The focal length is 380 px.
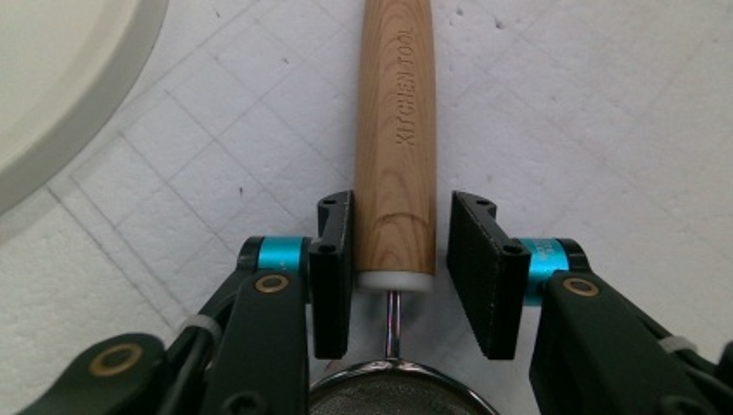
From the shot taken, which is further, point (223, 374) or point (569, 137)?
point (569, 137)

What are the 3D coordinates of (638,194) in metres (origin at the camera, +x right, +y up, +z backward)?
(0.083, 0.004, -0.114)

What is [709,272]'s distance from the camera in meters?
0.108

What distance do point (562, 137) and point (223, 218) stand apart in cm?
10.9

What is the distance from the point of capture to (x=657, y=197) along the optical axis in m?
0.114

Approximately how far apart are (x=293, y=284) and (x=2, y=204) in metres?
0.107

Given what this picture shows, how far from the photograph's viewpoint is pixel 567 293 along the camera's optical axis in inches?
2.54

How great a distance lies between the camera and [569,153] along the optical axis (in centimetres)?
11.8

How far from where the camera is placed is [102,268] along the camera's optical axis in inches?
4.29

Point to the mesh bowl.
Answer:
(398, 398)

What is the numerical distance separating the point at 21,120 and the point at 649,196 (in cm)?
18.9

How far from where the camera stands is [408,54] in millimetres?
97

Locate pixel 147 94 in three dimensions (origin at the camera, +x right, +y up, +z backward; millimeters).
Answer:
(-73, 38, -124)

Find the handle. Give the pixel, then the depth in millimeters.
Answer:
(398, 130), 90 millimeters

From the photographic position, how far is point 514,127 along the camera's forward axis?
0.394 feet

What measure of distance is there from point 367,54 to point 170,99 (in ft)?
0.226

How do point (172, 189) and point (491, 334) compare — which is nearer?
point (491, 334)

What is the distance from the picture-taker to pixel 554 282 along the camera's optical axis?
0.067 metres

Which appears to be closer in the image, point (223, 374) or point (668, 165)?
point (223, 374)
